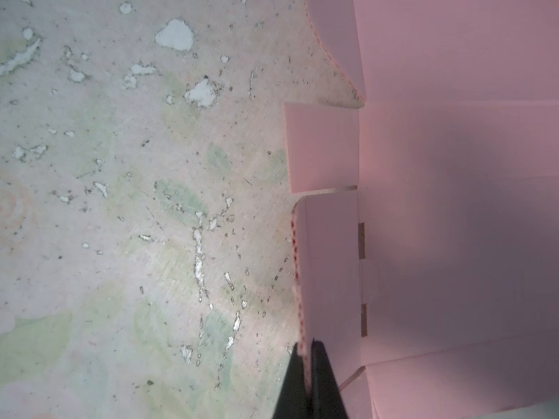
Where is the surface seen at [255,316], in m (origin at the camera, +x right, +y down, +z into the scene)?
(-0.014, 0.065, 0.153)

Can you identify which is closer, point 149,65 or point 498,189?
point 498,189

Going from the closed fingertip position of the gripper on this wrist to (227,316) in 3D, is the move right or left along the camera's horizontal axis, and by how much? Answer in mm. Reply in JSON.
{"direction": "left", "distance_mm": 42}

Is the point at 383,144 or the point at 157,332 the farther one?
the point at 157,332

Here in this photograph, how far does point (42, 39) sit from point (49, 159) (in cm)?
6.5

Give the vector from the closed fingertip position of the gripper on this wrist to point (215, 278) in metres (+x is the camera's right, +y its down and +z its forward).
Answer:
(-0.049, -0.013, 0.063)

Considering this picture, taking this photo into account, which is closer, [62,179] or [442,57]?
[442,57]

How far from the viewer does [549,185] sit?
0.435 ft

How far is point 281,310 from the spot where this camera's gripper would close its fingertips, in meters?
0.061

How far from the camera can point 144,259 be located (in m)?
0.156

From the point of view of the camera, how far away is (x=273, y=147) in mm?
153

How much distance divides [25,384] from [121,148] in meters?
0.146

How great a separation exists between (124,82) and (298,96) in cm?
10.5

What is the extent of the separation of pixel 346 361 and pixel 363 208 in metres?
0.087

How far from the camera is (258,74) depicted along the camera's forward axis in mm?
153

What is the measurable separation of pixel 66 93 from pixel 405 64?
0.661 feet

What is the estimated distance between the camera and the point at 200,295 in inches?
6.09

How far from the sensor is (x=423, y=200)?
0.446 feet

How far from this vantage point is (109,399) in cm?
15.7

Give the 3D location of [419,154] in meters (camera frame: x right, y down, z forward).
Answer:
(0.084, -0.031, 0.134)

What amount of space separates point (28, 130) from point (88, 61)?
5.2 cm

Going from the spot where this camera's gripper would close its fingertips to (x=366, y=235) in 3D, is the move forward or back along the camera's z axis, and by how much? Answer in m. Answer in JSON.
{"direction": "forward", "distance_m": 0.048}

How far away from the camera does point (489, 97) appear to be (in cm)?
12.9

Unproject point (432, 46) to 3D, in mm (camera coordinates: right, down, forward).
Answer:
(90, -90, 134)

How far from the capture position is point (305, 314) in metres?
0.093
